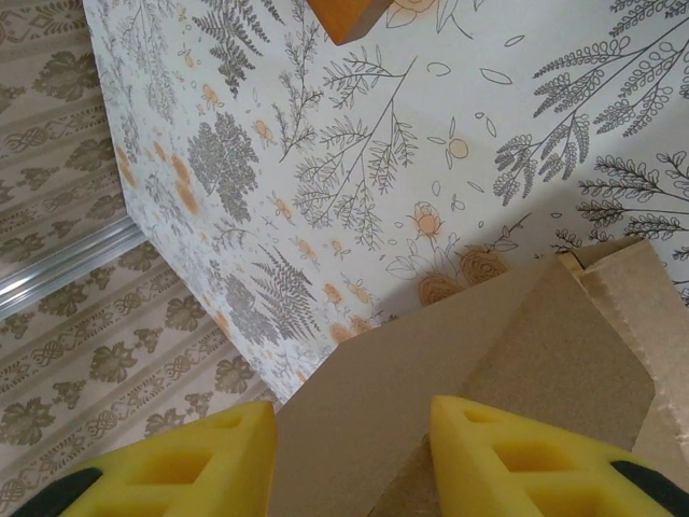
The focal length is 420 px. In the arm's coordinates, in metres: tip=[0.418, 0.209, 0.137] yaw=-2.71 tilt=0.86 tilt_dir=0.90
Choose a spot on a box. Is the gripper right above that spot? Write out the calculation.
Box: pixel (567, 341)
Spot straight below the gripper: (586, 188)
Error right in the picture ≈ 0.024 m (measured parallel to the ground, though from here the point appears left of the landing spot)
Error up in the picture ≈ -0.014 m
Picture right, in the arm's axes = (cos(yaw), sin(yaw)) = (cos(-2.71), sin(-2.71)) = (-0.908, -0.418)
Picture up, in the arm's axes = (-sin(yaw), cos(yaw)) = (0.418, -0.908)
Move = error right × picture right + error up × picture up = 0.024 × (-0.908, -0.418) + (-0.014) × (0.418, -0.908) = (-0.028, 0.003) m
New position = tip + move = (0.418, 0.209) + (-0.028, 0.003) = (0.390, 0.212) m
Length of the move = √((-0.028)² + 0.003²) = 0.028 m
Lined up (within 0.02 m)? 0.028 ≥ 0.02, so no
